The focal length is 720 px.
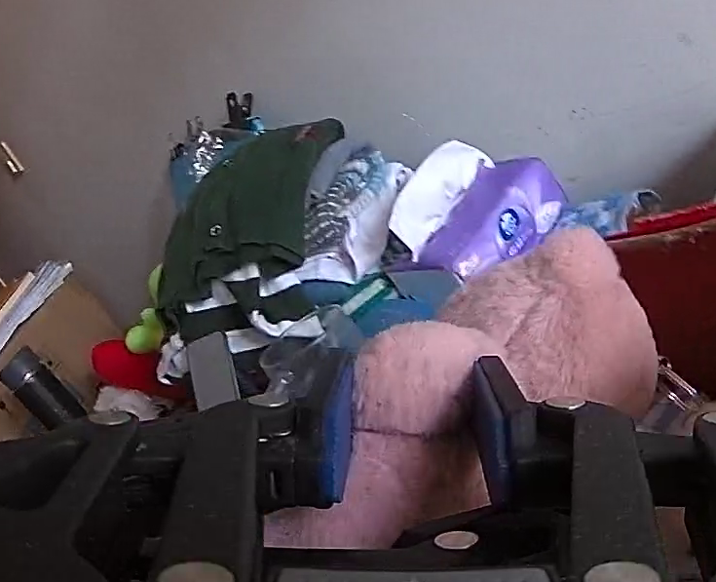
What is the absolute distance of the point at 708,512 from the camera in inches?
3.02

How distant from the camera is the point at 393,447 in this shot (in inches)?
5.20

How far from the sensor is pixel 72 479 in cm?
7.8

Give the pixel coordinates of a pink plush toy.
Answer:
(518, 329)

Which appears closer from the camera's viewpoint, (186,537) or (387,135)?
(186,537)

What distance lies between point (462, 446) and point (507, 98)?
2.103ft

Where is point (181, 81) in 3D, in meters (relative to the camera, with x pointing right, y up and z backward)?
(-0.260, 0.297, -1.005)

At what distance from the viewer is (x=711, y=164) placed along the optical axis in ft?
2.064

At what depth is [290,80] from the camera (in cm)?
87.6

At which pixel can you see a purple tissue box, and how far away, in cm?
[499,222], 61.8 cm

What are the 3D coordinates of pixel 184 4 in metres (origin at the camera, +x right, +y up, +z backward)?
(-0.236, 0.372, -0.892)

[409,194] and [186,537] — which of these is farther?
[409,194]

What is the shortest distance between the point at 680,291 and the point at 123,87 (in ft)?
3.394

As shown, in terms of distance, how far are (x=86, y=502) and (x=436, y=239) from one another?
22.44 inches

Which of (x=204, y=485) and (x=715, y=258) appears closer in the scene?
(x=204, y=485)

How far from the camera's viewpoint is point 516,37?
2.170 feet

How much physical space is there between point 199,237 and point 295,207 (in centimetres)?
11.4

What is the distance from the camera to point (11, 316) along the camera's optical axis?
1.088 metres

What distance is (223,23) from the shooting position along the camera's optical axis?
87.5 cm
